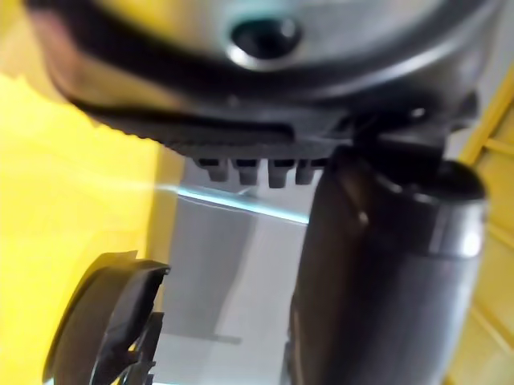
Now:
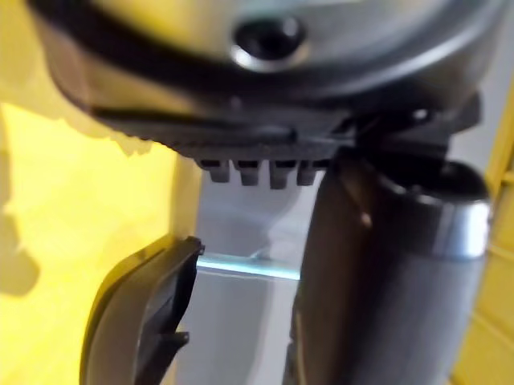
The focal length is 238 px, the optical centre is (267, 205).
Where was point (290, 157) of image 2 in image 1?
on the gripper
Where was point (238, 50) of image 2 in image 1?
moved
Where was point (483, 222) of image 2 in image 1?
on the gripper
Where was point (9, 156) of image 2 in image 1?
out of view
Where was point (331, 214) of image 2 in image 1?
on the gripper
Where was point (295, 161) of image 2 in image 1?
on the gripper
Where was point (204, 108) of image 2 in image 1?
on the gripper
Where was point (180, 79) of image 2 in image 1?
on the gripper
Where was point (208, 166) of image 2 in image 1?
on the gripper
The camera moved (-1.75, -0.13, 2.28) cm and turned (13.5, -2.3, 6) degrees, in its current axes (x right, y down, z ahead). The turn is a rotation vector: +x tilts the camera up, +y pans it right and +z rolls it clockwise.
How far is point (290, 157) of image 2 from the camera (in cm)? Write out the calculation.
In image 1: it moves with the camera, so can't triangulate
Depth by eye ≈ 7.5 cm
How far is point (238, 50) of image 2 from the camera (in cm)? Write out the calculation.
In image 1: it moved, so can't triangulate
Depth by eye ≈ 4.2 cm
